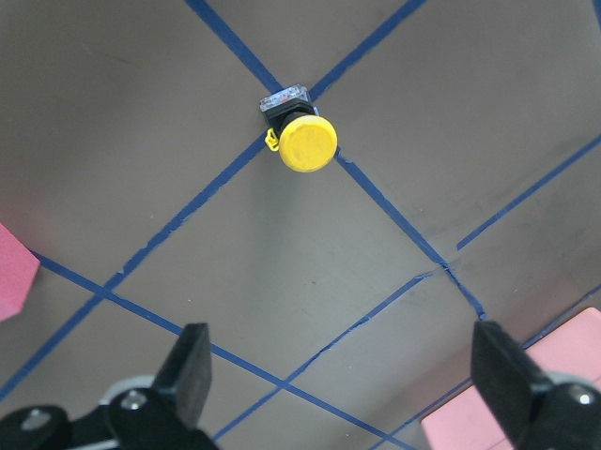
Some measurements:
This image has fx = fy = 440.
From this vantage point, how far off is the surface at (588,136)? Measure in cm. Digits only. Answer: 43.1
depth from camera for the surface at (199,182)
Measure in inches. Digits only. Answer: 14.2
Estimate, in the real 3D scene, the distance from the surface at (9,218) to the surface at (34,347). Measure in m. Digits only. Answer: 0.144
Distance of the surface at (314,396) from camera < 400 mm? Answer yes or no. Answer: no
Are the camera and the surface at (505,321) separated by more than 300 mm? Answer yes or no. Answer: yes
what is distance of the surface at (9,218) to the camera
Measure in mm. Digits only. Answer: 338
